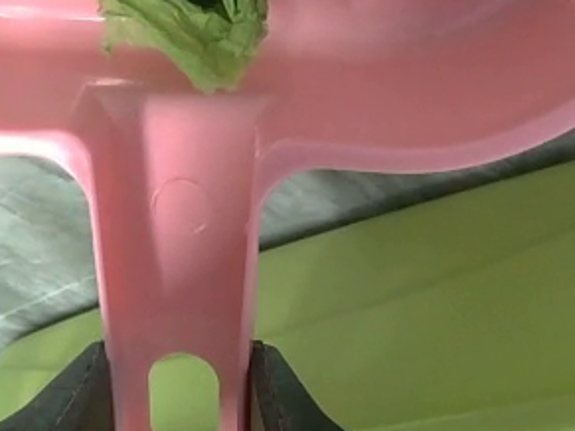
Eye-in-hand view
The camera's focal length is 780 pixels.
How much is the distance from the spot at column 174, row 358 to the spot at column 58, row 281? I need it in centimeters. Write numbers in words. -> Thirteen centimetres.
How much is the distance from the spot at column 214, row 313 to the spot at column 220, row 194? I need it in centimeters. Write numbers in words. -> Two centimetres.
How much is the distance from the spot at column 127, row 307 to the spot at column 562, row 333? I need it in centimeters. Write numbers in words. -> Eight centimetres.
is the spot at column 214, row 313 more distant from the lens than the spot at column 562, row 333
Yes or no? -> No.
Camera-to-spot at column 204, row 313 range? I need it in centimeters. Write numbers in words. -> Thirteen centimetres.
